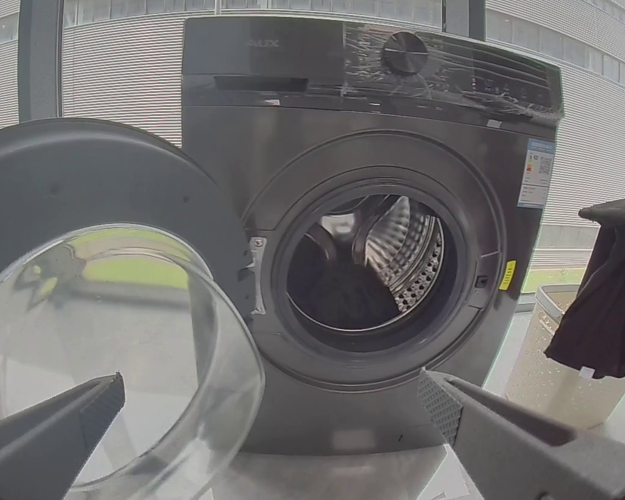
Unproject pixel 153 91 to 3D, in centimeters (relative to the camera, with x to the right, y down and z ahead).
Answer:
(-54.2, -54.8, 91.1)

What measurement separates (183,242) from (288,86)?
0.239m

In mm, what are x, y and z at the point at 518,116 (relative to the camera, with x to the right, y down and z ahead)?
(319, -192, 414)

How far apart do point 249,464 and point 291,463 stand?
9.4 centimetres

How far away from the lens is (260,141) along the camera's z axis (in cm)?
39.7

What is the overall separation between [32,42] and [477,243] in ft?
4.575

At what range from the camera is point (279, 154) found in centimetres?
40.8

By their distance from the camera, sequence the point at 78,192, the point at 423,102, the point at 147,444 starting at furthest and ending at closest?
1. the point at 423,102
2. the point at 147,444
3. the point at 78,192

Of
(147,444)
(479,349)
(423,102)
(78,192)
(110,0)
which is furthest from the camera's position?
(110,0)

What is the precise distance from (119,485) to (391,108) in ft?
1.907

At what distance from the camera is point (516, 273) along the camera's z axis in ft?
1.723

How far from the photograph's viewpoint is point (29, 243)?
166mm

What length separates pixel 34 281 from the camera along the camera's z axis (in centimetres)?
17.4

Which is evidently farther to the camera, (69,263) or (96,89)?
(96,89)

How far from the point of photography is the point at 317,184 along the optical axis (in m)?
0.436

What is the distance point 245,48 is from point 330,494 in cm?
82.9

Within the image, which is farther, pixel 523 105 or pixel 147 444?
pixel 523 105

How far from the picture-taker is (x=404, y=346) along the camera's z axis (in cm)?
56.3

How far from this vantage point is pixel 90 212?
0.205m

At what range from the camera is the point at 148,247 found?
26.3 centimetres

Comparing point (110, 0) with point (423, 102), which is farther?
point (110, 0)

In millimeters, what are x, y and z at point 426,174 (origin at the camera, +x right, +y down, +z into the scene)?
(169, -108, 447)

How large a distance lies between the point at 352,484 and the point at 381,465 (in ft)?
0.289
